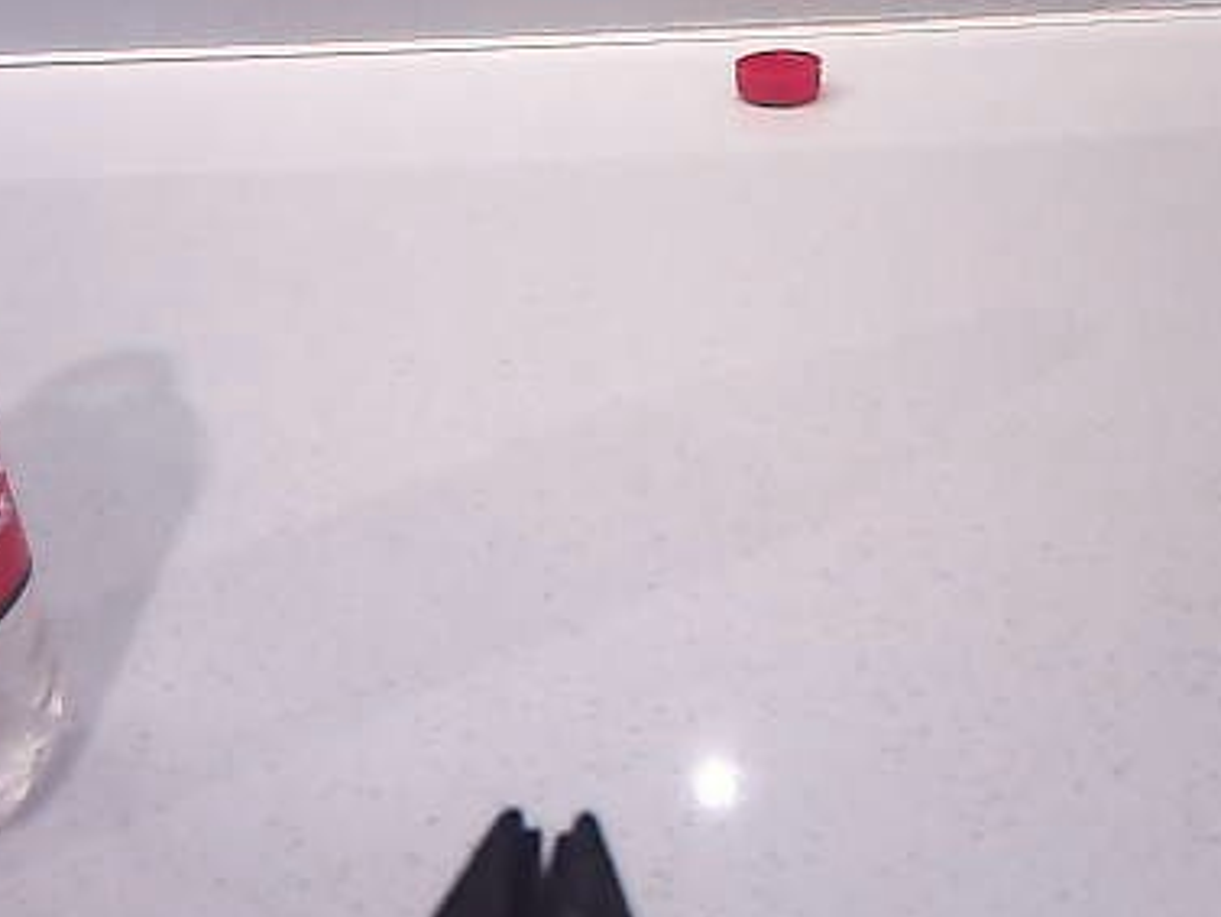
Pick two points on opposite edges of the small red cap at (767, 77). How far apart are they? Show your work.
Physical span ≈ 3.0 cm
Endpoints: (736, 77), (817, 77)
Span in pixels = 817 − 736 = 81 px
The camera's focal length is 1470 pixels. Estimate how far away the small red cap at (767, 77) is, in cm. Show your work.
Distance = focal length × physical span ÷ span in pixels = 1470 × 3.0 ÷ 81 = 54.4 cm
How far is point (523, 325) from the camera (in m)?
0.398
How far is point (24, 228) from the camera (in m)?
0.468
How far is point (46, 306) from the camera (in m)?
0.419
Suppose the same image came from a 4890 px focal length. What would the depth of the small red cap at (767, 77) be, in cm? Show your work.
Distance = focal length × physical span ÷ span in pixels = 4890 × 3.0 ÷ 81 = 181.1 cm
